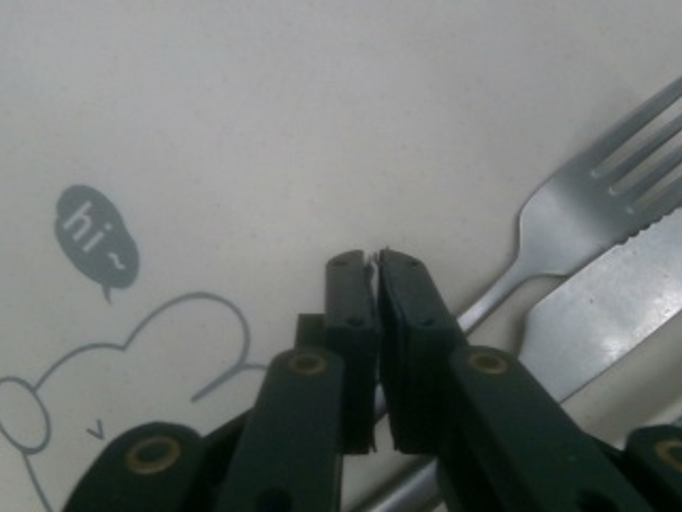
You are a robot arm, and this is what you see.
<question>How far into the scene is the tan tray @ (199,129), counting from the camera in inches? Leave out the unit.</question>
<answer>5.0</answer>
<question>Depth of the knife @ (646,278) from the viewer in inches? Leave out the unit.</question>
<answer>4.3</answer>
<question>what is distance between the silver fork @ (570,214) and the tan tray @ (199,129)
Use inches. Leave out the unit.</question>
<answer>3.9</answer>
<question>Please give distance of the knife @ (646,278) from the point at (489,186). Use inches. Leave out the unit.</question>
<answer>1.7</answer>
<question>What is the depth value of the silver fork @ (570,214) in inches? Leave out the unit.</question>
<answer>4.6</answer>
<question>Give me the direct distance from the point at (416,67) to the point at (550,154). Use inches. Leave out the unit.</question>
<answer>1.6</answer>
<question>Depth order question: does the point at (489,385) come after the point at (574,274) going away from the camera?</question>
<answer>No.</answer>
